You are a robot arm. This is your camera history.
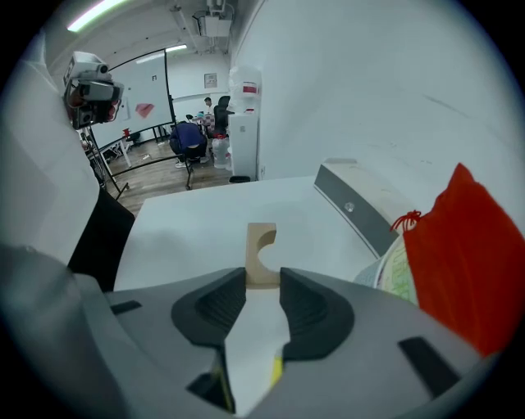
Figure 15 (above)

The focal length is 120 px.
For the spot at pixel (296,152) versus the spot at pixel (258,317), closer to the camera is the spot at pixel (258,317).
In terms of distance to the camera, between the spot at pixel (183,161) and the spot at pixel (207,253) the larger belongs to the spot at pixel (183,161).
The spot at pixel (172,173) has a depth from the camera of 1720 millimeters.
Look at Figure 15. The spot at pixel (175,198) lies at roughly 254 millimeters from the camera.
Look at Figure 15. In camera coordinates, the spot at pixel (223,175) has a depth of 1710 millimeters.
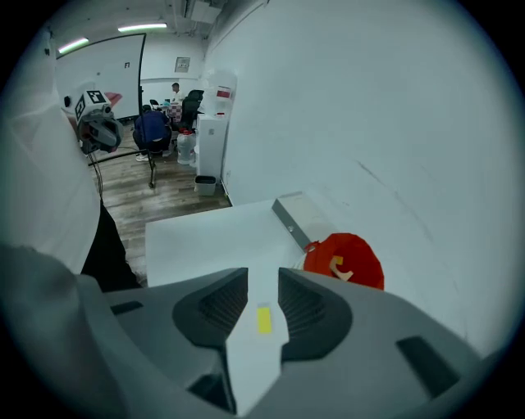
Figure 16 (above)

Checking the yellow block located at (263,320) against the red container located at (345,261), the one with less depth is the yellow block.
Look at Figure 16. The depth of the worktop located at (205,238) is 337 millimeters.
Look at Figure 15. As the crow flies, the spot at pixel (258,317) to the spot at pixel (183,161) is 2379 millimeters.
